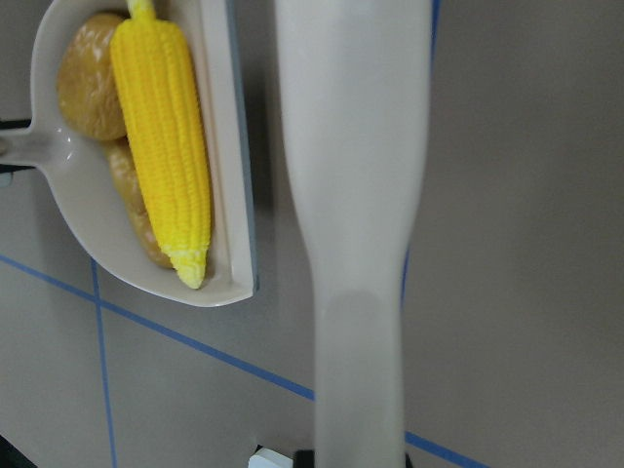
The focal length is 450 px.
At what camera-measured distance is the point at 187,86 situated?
0.292m

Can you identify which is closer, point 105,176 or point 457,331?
point 457,331

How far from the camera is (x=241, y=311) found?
0.439m

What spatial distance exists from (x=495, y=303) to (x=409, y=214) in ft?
0.725

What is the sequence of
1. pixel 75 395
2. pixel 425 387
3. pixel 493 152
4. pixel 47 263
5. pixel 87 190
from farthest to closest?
pixel 75 395 > pixel 47 263 > pixel 87 190 > pixel 425 387 > pixel 493 152

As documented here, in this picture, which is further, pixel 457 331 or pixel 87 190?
pixel 87 190

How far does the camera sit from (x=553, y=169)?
0.266 metres

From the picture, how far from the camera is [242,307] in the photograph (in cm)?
43.7

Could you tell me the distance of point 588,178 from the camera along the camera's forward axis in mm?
258

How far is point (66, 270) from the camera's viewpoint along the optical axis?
0.607 meters

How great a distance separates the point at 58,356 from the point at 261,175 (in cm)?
50.4

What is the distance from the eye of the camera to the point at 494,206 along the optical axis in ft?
0.949

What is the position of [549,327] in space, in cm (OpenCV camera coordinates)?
(15.1, 6.0, 28.7)

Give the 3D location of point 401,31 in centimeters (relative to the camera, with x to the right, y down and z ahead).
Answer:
(2.0, -4.6, 10.2)

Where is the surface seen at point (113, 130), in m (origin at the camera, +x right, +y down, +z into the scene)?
(-0.150, -0.077, 0.339)

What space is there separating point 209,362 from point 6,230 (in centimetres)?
42.9

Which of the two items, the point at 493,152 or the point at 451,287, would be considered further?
the point at 451,287

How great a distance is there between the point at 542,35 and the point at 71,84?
1.022ft

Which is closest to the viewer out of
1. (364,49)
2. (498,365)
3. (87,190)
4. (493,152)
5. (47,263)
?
(364,49)

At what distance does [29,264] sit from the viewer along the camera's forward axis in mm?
662

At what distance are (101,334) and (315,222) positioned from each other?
22.54 inches

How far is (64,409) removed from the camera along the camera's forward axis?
0.706 metres

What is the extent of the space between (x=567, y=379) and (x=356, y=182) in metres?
0.260
